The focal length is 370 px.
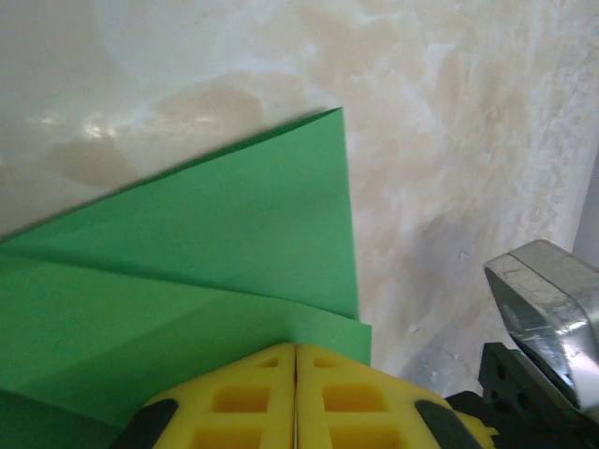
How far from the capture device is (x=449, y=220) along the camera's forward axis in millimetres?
162

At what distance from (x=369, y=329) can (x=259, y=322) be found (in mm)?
50

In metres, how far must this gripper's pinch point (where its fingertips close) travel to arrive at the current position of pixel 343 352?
0.024

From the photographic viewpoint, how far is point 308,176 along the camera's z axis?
0.088 meters

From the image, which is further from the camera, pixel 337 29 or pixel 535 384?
pixel 535 384

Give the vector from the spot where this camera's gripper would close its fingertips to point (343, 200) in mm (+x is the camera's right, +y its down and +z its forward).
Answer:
(13, -42, 6)

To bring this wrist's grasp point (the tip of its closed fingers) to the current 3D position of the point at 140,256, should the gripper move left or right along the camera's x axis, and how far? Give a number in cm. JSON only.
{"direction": "left", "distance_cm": 2.7}

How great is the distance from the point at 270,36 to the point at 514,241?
0.251 metres

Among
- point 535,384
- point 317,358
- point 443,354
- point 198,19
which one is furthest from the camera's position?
point 443,354

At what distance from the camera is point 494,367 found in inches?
6.58

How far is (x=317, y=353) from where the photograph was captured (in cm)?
8.5

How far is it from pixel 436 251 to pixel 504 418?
70 mm

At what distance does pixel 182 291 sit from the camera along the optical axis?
7.0 cm

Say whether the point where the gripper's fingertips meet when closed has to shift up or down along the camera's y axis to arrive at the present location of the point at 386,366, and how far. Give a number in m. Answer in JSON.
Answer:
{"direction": "down", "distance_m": 0.022}

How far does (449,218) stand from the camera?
0.531 ft

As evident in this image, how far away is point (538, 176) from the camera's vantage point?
26.6 centimetres

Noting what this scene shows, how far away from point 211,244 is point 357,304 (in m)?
0.062

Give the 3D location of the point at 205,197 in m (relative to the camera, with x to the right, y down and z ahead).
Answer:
(-0.017, -0.006, 0.070)

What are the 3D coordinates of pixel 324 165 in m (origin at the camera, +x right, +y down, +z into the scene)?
(0.008, -0.015, 0.091)

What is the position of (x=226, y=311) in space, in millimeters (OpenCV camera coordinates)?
(-14, 18, 78)

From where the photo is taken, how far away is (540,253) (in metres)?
0.124

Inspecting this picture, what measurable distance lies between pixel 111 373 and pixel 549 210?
37.8 cm

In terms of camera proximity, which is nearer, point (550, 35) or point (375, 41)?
point (375, 41)

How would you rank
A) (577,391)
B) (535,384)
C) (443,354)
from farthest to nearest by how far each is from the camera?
(443,354), (535,384), (577,391)

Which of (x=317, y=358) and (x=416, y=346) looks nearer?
(x=317, y=358)

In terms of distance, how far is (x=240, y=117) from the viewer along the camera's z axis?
2.85 inches

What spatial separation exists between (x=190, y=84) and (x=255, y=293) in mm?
46
